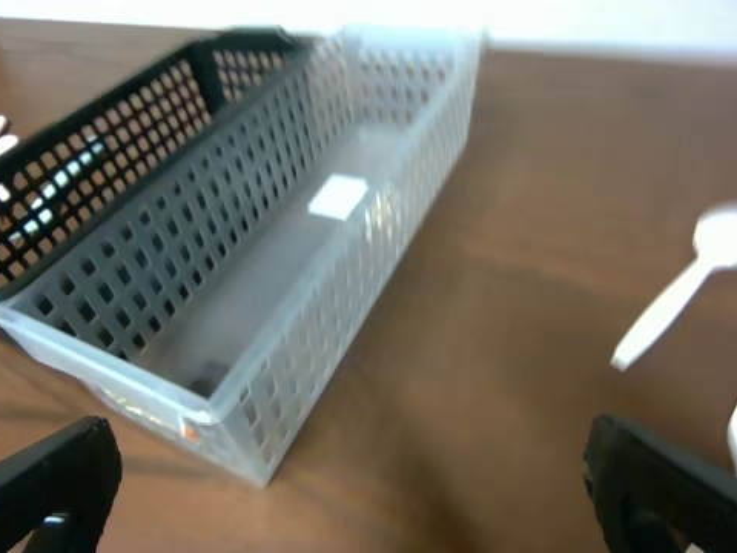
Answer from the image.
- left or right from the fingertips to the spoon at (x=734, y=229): right
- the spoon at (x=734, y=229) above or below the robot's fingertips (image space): above
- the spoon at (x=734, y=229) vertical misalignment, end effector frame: down by 0.034 m
